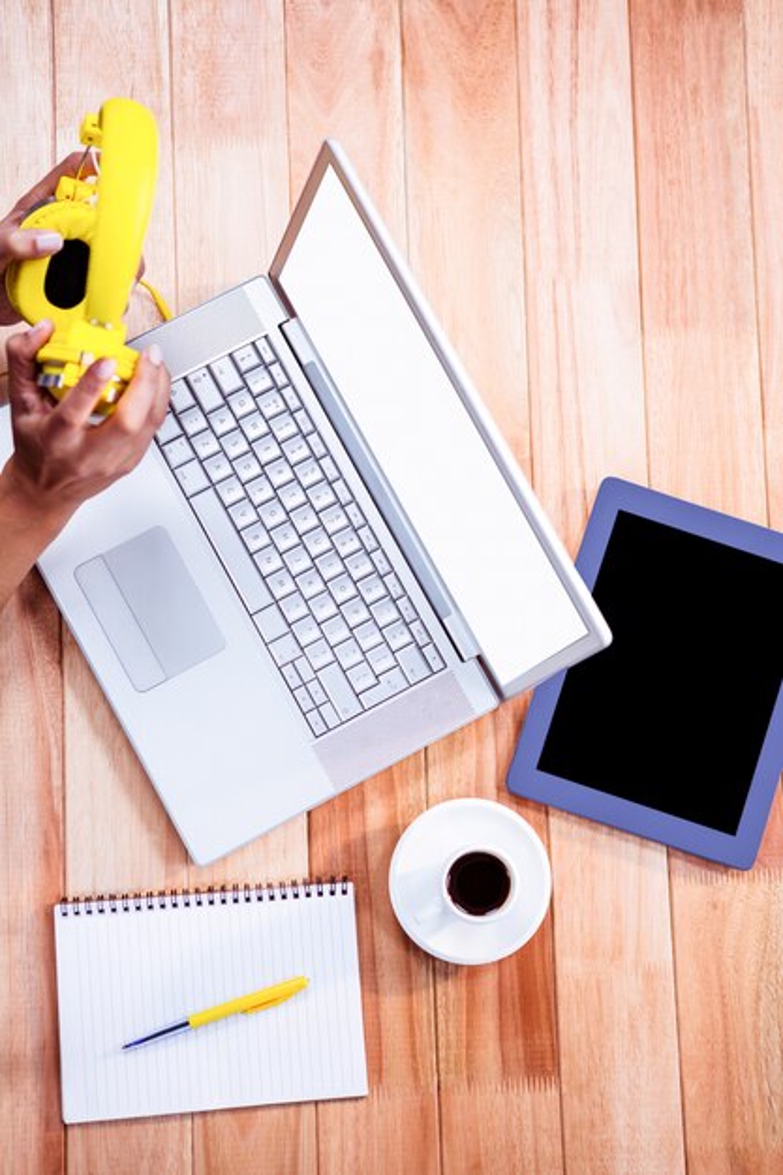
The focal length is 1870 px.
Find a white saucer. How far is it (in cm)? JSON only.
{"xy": [429, 877], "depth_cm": 132.9}
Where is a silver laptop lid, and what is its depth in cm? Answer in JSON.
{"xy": [432, 434], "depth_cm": 123.9}
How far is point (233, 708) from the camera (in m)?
1.312
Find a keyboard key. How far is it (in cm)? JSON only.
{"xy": [231, 550], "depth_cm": 131.9}
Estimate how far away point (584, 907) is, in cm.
137.9
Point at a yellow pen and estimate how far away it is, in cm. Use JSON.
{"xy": [228, 1010], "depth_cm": 132.6}
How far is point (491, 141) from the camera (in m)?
1.425
